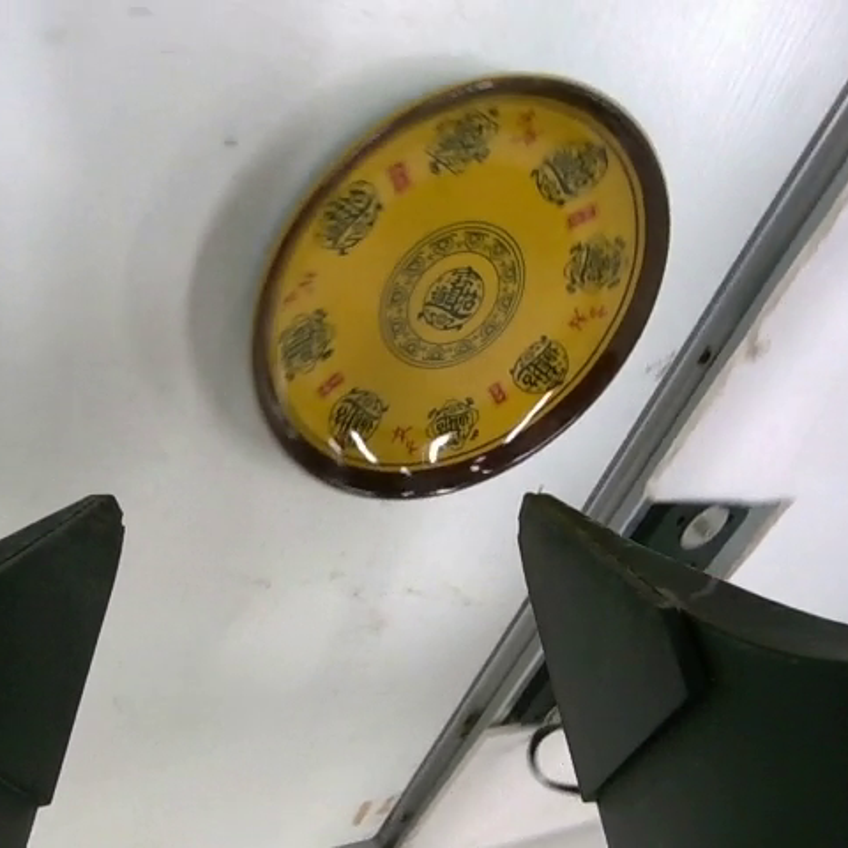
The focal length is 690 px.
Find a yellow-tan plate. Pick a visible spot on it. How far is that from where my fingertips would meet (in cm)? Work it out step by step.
Where the fingertips would meet: at (315, 509), depth ≈ 14.9 cm
Yellow-tan plate: at (461, 287), depth ≈ 24.0 cm
Forward = object depth - fingertip depth = 24.0 - 14.9 = 9.1 cm
Right of the fingertips ≈ 4.7 cm
Down from the fingertips ≈ -6.7 cm
Straight-line distance = sqrt(forward^2 + right^2 + down^2) = sqrt(9.1^2 + 4.7^2 + (-6.7)^2) = 12.2 cm
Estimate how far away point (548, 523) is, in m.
0.13
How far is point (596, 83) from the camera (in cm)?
21.9
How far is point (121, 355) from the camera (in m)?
0.22
